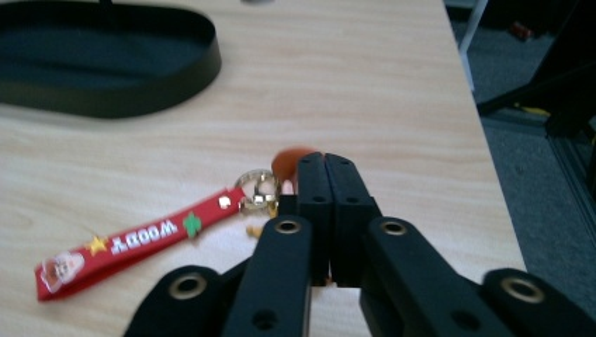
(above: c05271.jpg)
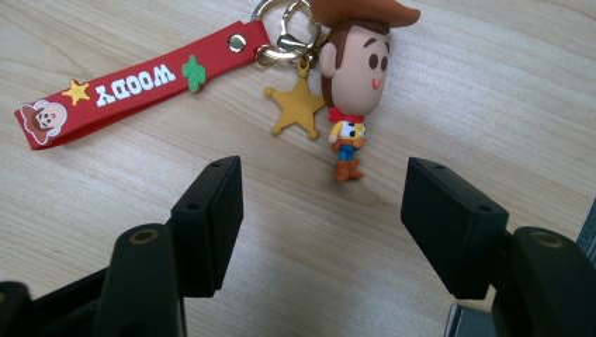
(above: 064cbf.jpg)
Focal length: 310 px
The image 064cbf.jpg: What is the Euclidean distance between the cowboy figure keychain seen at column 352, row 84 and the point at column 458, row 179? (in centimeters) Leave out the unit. 4.9
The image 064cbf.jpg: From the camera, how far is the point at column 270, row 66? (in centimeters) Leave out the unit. 13.3
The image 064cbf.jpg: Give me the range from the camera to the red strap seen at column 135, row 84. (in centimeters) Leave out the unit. 12.6
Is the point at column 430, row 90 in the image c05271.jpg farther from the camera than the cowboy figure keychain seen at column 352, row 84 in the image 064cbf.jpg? Yes
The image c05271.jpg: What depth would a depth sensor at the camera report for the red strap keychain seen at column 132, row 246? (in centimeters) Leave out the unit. 15.7
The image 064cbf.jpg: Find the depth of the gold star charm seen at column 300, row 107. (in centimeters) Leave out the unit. 13.0
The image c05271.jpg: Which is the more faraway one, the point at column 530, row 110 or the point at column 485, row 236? point at column 530, row 110
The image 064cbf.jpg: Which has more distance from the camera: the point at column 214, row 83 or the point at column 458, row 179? point at column 214, row 83
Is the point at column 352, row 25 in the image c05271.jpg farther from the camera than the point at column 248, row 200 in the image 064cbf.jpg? Yes
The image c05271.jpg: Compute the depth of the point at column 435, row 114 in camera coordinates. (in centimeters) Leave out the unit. 24.6
